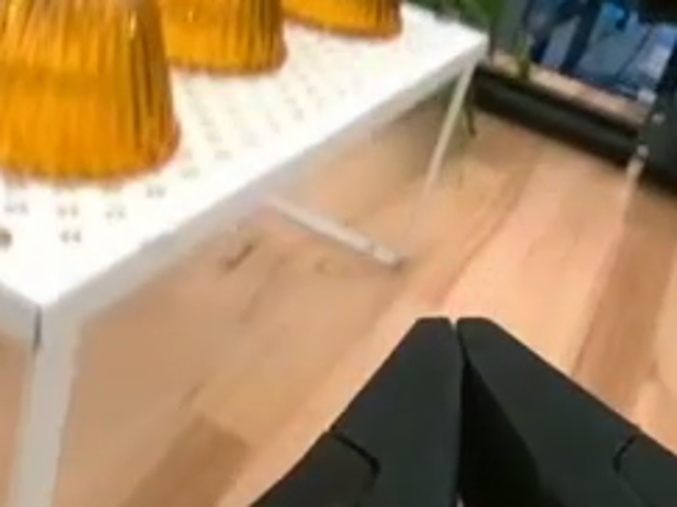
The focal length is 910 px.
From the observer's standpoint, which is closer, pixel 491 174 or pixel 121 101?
pixel 121 101

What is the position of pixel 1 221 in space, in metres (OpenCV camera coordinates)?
(-0.079, -0.008, 0.214)

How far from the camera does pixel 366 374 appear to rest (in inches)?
17.47

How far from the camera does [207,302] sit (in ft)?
1.520

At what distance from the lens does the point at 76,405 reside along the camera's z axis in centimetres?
37.7

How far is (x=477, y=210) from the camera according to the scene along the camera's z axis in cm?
64.2

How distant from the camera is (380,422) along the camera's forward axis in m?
0.078

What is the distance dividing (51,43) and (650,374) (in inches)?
15.82

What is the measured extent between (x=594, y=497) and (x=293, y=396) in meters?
0.356

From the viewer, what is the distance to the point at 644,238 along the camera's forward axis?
682 mm

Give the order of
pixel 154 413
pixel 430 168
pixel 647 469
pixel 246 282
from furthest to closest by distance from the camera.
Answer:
pixel 430 168 > pixel 246 282 > pixel 154 413 > pixel 647 469

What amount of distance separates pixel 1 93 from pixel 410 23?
0.861 feet

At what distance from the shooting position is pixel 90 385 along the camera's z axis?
0.388 meters

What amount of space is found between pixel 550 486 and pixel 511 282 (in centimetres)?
50.6

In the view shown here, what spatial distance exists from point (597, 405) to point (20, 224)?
16.7cm

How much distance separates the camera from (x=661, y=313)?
58.3 cm

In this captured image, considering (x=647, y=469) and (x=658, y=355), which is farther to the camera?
(x=658, y=355)

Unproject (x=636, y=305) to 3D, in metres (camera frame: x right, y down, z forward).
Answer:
(0.195, 0.033, 0.584)

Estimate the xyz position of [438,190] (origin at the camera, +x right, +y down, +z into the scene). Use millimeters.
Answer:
(73, -46, 653)

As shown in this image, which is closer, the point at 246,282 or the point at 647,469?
the point at 647,469

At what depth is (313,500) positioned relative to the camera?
65mm

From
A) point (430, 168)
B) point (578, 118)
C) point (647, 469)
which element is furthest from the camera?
point (578, 118)

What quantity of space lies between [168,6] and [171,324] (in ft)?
0.574
